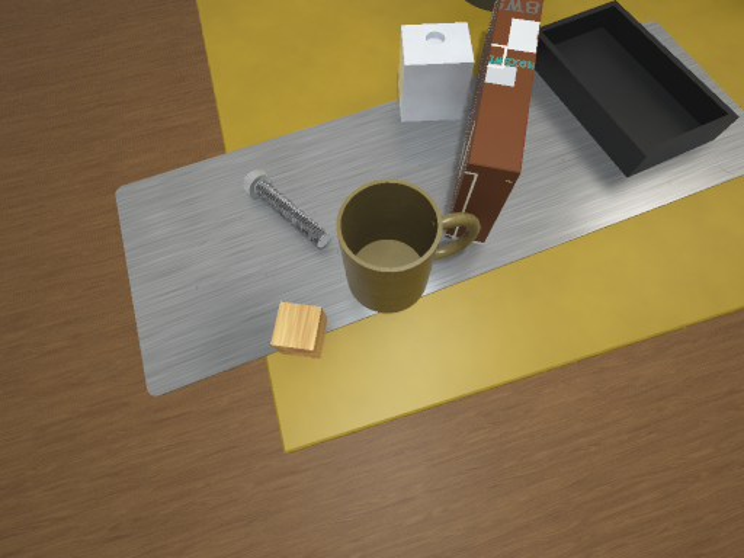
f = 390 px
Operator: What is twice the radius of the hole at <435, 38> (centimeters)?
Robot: 1.8
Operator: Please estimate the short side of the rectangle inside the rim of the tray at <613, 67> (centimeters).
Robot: 9.2
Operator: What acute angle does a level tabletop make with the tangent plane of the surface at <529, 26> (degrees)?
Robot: 0
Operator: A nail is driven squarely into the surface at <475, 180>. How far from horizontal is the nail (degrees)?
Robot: 0
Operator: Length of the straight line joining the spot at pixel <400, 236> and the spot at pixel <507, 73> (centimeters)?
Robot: 14.7
